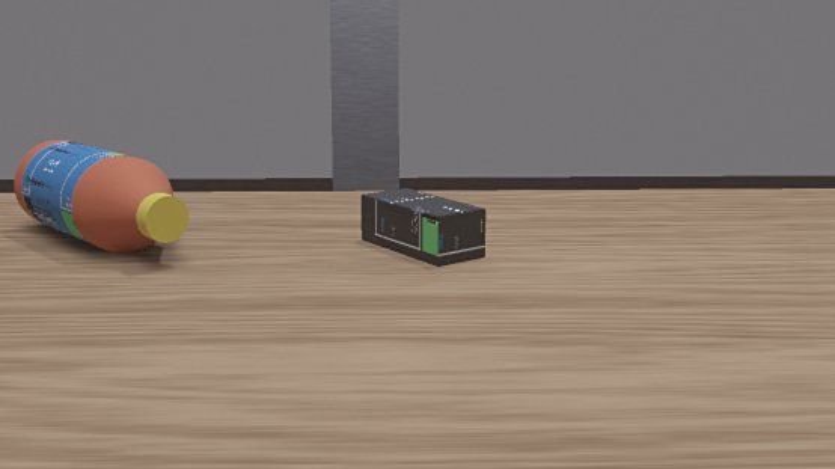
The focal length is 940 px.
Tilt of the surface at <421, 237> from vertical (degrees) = 0
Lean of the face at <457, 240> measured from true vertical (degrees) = 0
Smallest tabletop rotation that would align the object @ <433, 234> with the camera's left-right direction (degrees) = 54
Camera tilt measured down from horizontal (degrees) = 14
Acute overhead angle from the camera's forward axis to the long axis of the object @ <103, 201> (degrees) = 42
